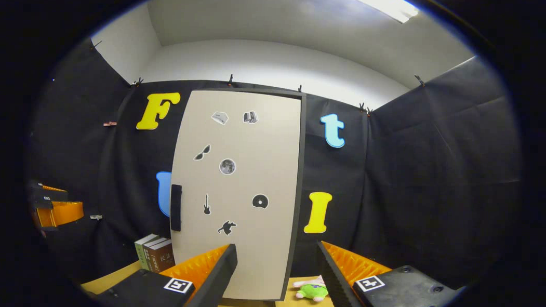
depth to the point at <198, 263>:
92 mm
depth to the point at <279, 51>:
1561 mm
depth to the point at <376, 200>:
807 mm
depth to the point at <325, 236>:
1151 mm
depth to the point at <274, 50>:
1535 mm
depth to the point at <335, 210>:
1199 mm
